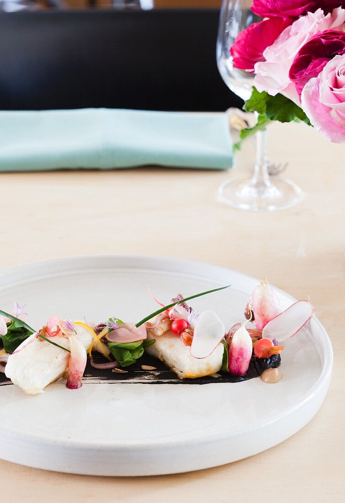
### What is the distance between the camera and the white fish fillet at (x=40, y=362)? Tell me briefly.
The white fish fillet at (x=40, y=362) has a depth from the camera of 493 mm.

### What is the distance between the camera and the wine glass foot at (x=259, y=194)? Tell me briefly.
The wine glass foot at (x=259, y=194) has a depth from the camera of 812 mm.

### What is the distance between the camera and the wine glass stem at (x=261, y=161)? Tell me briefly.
The wine glass stem at (x=261, y=161) has a depth from the camera of 817 mm.

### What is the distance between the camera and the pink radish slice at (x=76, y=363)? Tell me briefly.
The pink radish slice at (x=76, y=363) has a depth from the camera of 501 mm.

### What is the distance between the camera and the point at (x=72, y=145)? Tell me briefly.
The point at (x=72, y=145) has a depth from the camera of 877 mm.

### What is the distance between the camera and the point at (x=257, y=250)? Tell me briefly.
The point at (x=257, y=250) has a depth from the camera of 707 mm.

